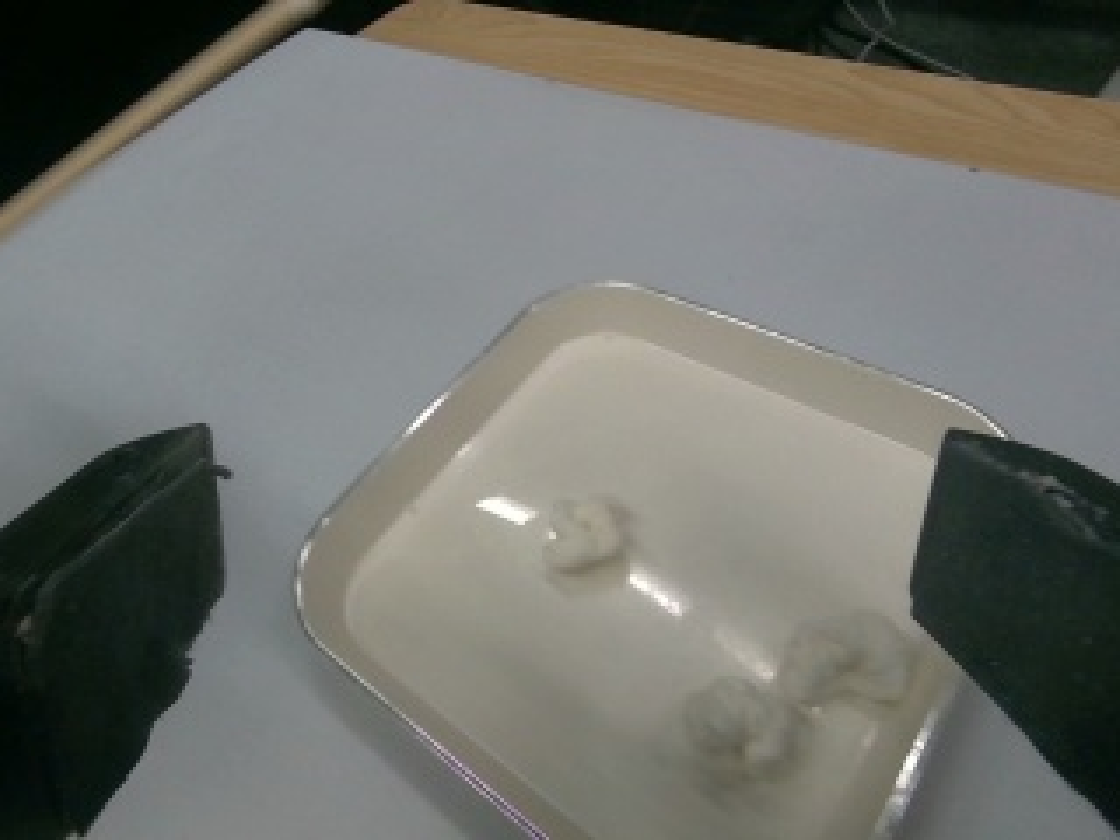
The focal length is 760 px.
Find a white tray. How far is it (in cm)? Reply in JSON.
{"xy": [642, 404], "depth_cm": 24.0}
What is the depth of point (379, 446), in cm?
25.3
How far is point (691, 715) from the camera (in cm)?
17.6
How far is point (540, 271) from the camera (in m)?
0.293
